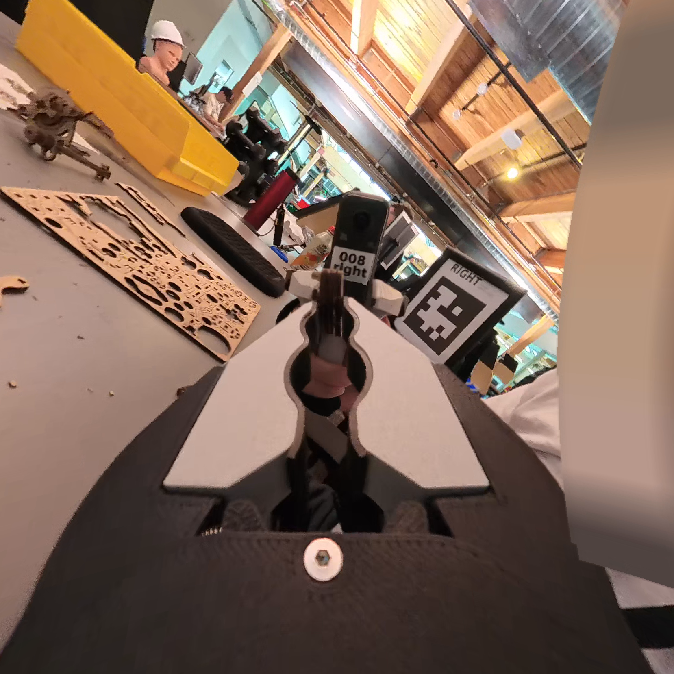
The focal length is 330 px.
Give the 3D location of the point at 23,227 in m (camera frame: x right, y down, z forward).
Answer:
(-0.195, -0.069, 0.200)

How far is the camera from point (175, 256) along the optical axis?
1.080 feet

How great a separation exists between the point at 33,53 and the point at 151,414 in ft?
2.129

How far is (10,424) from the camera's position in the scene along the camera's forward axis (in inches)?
4.66

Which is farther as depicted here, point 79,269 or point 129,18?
point 129,18

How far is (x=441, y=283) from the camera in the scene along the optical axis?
0.815 meters

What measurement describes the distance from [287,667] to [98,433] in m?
0.138

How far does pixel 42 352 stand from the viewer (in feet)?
0.487

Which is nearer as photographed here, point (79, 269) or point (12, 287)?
point (12, 287)

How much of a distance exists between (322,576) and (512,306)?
727mm

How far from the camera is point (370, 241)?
0.970 ft

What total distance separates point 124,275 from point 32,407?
0.444 ft

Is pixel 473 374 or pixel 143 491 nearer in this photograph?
pixel 143 491

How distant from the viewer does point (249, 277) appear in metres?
0.469

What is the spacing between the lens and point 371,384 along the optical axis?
88mm

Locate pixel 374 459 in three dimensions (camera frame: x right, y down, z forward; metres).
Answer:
(0.008, 0.026, 0.070)

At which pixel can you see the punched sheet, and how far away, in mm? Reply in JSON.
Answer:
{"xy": [133, 254], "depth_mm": 270}

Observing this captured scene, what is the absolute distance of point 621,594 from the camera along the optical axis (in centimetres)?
18.0
